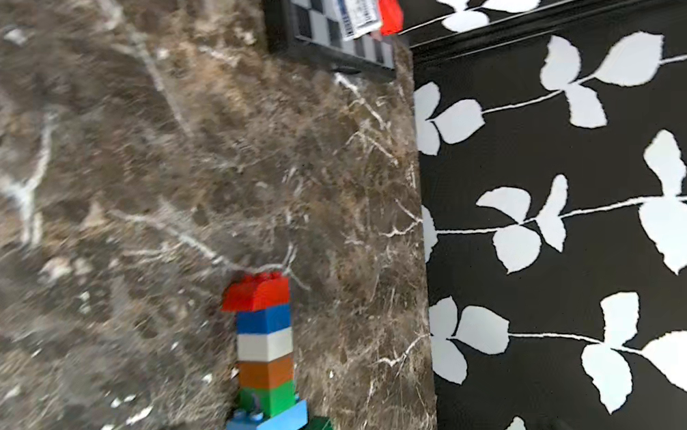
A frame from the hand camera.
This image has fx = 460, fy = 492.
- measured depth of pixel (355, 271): 57 centimeters
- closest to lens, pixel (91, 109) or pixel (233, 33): pixel (91, 109)
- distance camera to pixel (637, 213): 71 centimeters
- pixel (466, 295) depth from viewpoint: 84 centimeters
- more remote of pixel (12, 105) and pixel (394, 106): pixel (394, 106)
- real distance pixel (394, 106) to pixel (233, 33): 37 centimeters
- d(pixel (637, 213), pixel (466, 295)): 30 centimeters
